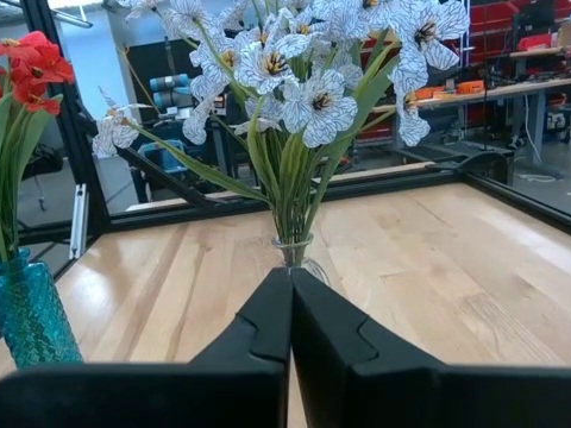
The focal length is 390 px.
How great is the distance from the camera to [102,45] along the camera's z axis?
4.571 metres

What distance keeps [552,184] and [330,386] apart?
3.545 meters

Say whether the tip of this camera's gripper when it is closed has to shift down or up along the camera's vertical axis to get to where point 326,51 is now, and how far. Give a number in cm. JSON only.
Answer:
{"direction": "up", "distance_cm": 11.5}

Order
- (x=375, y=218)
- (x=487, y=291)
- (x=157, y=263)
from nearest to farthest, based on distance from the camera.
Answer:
(x=487, y=291)
(x=157, y=263)
(x=375, y=218)

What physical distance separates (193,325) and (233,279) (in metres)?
0.101

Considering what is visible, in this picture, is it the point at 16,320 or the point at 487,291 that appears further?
the point at 487,291

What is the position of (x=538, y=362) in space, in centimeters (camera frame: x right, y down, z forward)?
(20.2, 11.9, 32.3)

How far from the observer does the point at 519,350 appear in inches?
13.22

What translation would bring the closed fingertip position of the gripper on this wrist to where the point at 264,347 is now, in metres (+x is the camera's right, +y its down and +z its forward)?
(-0.005, 0.002, -0.048)

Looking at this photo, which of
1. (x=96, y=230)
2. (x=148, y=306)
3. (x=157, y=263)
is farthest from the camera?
(x=96, y=230)

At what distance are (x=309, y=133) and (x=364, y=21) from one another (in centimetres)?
7.5

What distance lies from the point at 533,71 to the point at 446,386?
4.319 meters

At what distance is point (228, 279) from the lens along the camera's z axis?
1.677 ft

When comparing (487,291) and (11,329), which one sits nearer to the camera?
(11,329)

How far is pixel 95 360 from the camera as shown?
0.378 metres

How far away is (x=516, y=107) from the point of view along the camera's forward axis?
370.7 cm

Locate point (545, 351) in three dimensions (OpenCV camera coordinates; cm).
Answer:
(21.4, 11.4, 33.3)

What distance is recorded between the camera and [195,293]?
48.7 cm

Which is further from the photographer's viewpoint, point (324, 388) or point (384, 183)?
point (384, 183)

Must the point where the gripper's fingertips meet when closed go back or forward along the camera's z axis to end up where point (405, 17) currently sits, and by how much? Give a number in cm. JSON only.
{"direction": "forward", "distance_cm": 7.6}

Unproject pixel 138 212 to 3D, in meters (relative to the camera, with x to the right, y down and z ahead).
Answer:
(-0.313, -0.004, 0.792)

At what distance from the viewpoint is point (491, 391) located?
3.6cm

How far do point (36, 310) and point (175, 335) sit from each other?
0.459 feet

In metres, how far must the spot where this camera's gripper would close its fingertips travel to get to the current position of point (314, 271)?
0.390

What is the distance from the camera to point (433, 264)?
1.602 ft

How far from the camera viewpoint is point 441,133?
3969mm

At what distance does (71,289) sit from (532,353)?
0.558 m
